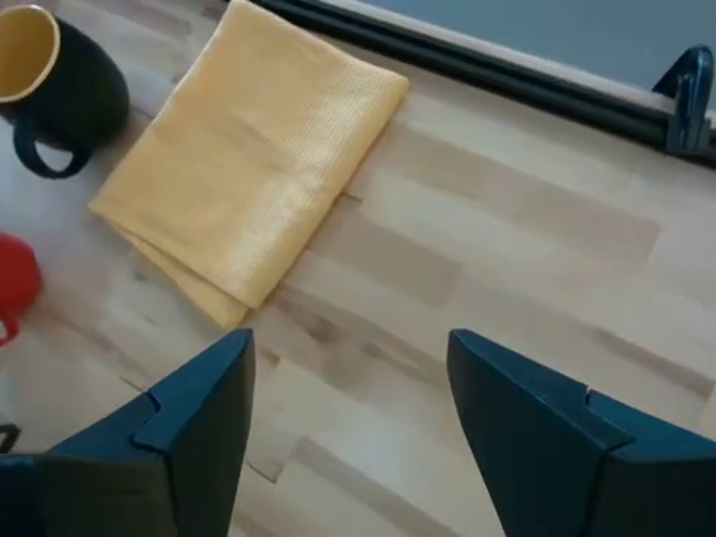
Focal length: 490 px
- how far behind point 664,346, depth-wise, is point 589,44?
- 9.7 centimeters
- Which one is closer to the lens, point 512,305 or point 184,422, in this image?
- point 184,422
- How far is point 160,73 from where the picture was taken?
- 46.8 centimeters
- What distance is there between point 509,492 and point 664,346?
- 33.1 centimeters
